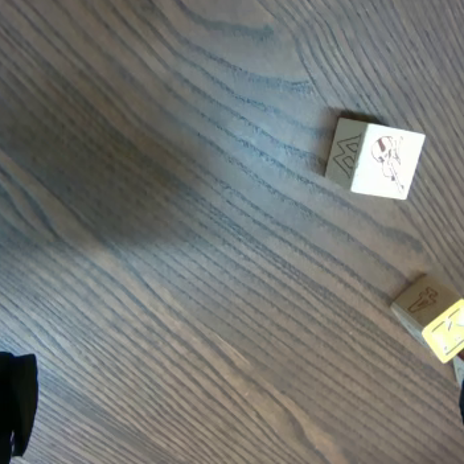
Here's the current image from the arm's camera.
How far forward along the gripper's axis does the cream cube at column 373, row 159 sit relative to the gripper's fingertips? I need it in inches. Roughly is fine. 4
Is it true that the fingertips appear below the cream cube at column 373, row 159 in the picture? yes
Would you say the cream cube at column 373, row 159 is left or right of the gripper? right
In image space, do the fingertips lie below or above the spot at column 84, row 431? above
